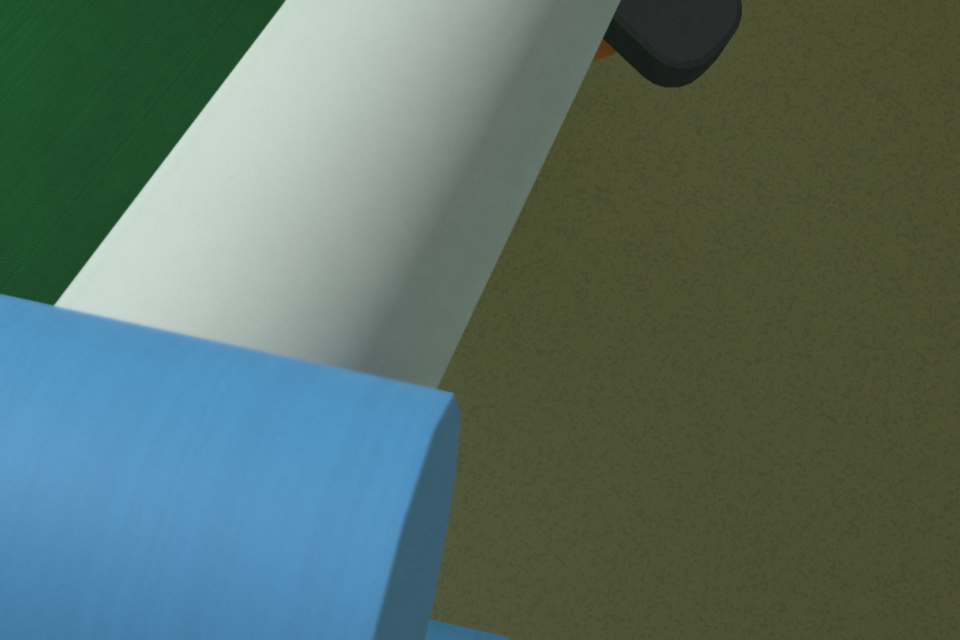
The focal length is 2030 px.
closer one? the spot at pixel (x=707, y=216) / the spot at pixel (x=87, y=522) the spot at pixel (x=87, y=522)
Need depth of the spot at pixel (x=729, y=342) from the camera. 78.7 cm
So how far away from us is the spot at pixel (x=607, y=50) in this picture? 73.5 cm
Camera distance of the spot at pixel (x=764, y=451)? 76.9 cm
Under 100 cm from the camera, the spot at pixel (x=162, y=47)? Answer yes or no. yes
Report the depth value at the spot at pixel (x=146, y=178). 74.5 cm
